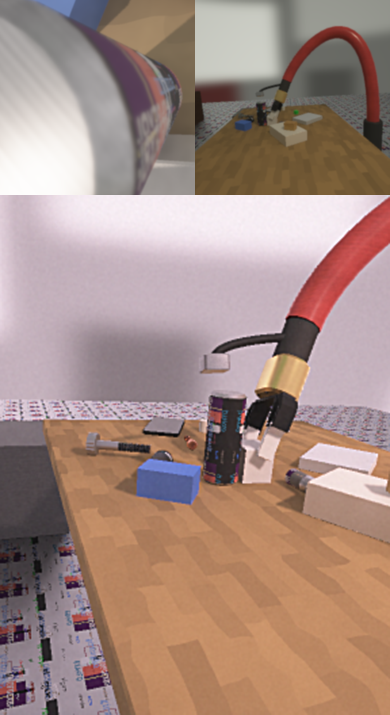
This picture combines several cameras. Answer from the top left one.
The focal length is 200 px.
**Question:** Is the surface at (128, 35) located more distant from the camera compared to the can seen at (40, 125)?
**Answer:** yep

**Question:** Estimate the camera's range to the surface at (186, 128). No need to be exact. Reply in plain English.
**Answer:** Estimated at 0.14 m.

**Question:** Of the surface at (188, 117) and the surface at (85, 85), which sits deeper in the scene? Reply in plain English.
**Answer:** The surface at (188, 117), I'd say.

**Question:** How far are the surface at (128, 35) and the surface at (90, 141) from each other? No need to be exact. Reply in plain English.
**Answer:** That's roughly 0.15 m.

